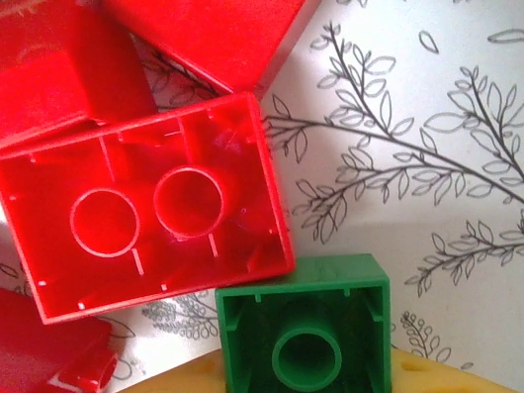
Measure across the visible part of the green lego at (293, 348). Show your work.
Actual size ≈ 3.1 cm
Edge pixels: (224, 353), (390, 343)
Apparent size = sqrt((390 - 224)^2 + (353 - 343)^2) = 166 px
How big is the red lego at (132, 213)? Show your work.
Actual size ≈ 4.6 cm
Edge pixels: (16, 241), (274, 180)
Apparent size = sqrt((274 - 16)^2 + (241 - 180)^2) = 265 px
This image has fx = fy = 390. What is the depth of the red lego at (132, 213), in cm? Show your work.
Depth = focal length * actual size / apparent size = 390 * 4.6 / 265 = 6.8 cm
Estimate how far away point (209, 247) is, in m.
0.075
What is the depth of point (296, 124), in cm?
8.7
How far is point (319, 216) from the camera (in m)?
0.091
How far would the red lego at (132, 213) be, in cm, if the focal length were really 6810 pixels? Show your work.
Depth = focal length * actual size / apparent size = 6810 * 4.6 / 265 = 118.2 cm
